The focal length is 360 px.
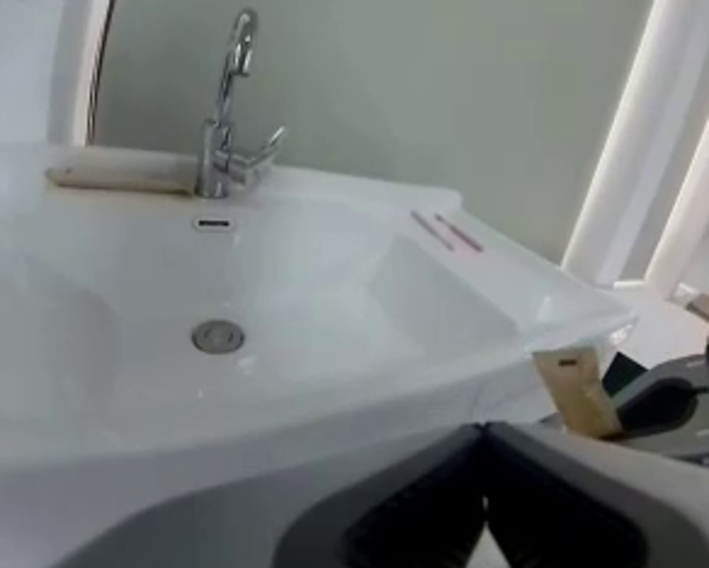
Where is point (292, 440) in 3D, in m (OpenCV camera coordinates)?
(-0.038, 0.090, 0.213)

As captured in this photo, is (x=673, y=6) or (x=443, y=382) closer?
(x=443, y=382)

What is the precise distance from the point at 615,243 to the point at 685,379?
50.68 inches

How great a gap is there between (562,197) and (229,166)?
114.3cm

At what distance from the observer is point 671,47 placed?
84.3cm

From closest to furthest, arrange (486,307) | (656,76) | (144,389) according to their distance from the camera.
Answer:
(144,389)
(486,307)
(656,76)

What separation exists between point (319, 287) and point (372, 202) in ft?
0.679

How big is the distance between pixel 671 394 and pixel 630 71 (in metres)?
1.410

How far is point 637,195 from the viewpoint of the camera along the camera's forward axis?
108.7 centimetres

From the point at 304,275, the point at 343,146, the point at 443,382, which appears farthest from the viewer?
the point at 343,146

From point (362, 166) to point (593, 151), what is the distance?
930mm

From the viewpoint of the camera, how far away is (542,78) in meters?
0.869

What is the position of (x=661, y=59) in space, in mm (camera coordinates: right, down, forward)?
(1090, -854, 884)

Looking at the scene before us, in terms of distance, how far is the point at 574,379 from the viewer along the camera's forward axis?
0.685ft

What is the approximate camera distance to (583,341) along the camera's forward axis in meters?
0.347

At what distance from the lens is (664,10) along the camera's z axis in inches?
32.43

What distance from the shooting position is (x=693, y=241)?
5.271 feet

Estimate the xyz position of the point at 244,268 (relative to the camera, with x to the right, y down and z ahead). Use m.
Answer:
(-0.161, -0.022, 0.550)

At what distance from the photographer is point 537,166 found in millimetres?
1036

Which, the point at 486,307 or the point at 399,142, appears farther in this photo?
the point at 399,142

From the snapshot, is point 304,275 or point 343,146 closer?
point 304,275

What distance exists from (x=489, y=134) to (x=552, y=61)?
0.317m

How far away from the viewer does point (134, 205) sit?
0.484 meters
